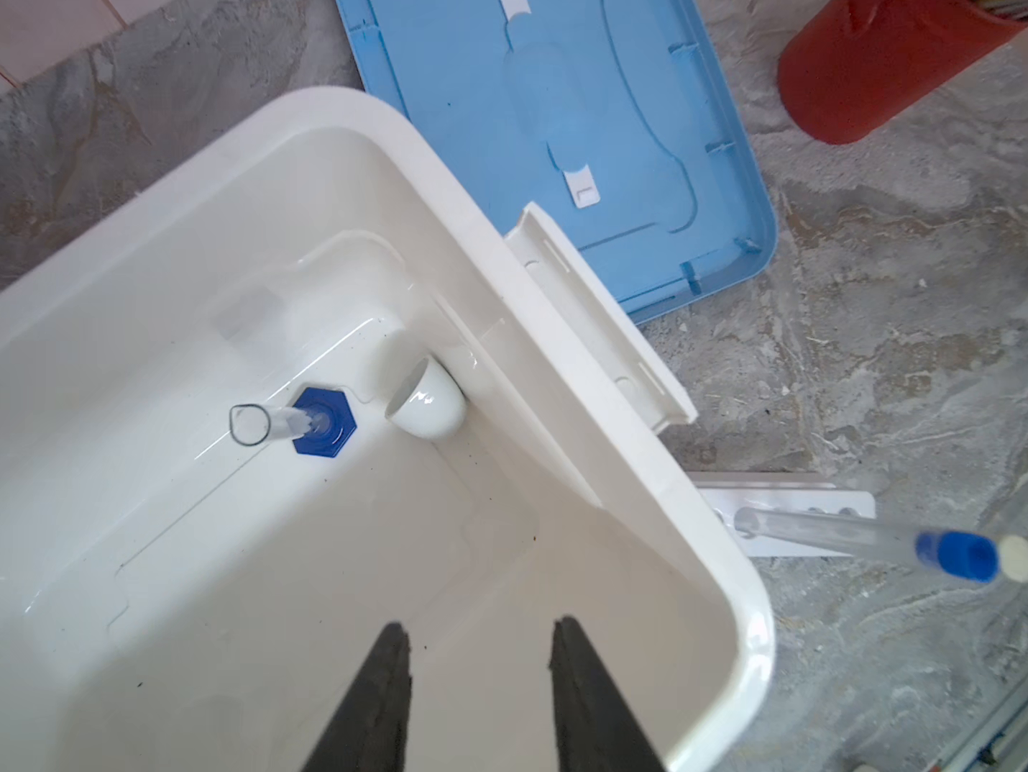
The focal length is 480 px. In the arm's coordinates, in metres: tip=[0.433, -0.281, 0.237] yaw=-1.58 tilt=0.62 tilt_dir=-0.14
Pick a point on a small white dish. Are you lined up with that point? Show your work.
Small white dish: at (428, 407)
Where the gripper would land if lowered vertically: (443, 510)
Error right in the image: about -0.010 m
Error up in the image: about 0.059 m
Image right, in the arm's axes = (cos(yaw), sin(yaw)) = (cos(-1.58), sin(-1.58)) = (-0.009, -1.000)
Image up, in the arm's axes = (-sin(yaw), cos(yaw)) = (1.000, -0.009)
Move = error right * image right + error up * image up = -0.010 * (-0.009, -1.000) + 0.059 * (1.000, -0.009) = (0.059, 0.009) m
Goal = tip + move = (0.433, -0.281) + (0.059, 0.009) = (0.492, -0.272) m
Distance to move = sqrt(0.059^2 + 0.009^2) = 0.060 m
Lined up (within 0.02 m)? 0.060 >= 0.02, so no
